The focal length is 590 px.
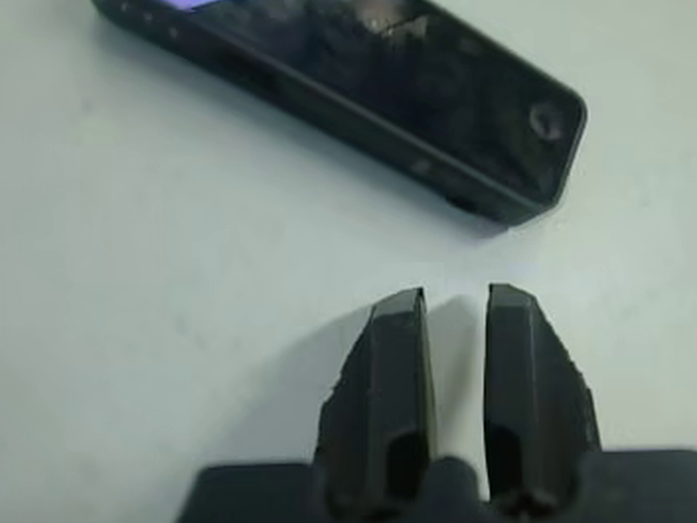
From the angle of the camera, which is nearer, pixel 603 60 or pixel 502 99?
pixel 502 99

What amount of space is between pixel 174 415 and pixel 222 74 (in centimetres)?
6.1

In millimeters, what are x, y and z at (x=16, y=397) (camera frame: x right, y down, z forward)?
(-51, 22, 100)

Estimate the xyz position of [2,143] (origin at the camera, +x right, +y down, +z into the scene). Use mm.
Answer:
(-54, -18, 109)

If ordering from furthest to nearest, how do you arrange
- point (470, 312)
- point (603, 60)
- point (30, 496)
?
point (603, 60) > point (470, 312) > point (30, 496)

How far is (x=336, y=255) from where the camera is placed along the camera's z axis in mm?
115

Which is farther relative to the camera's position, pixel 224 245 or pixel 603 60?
pixel 603 60

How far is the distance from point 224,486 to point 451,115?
0.247 ft

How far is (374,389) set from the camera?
0.274 feet

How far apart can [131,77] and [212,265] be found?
0.116ft

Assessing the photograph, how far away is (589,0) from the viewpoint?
141 millimetres

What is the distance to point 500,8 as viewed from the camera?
135mm

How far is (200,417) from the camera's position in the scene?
104 millimetres

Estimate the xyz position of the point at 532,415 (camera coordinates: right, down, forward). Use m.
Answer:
(0.024, 0.020, 0.074)

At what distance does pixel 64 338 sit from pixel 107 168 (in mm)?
29

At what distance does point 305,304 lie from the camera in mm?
112

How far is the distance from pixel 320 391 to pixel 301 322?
0.01m

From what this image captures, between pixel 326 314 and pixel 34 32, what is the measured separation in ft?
0.22

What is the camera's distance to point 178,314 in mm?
107

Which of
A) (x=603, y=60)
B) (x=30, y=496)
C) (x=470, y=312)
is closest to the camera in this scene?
(x=30, y=496)

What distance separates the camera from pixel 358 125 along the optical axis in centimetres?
11.0

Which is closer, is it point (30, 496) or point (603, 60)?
point (30, 496)

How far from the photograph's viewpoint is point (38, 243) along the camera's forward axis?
10.6 centimetres
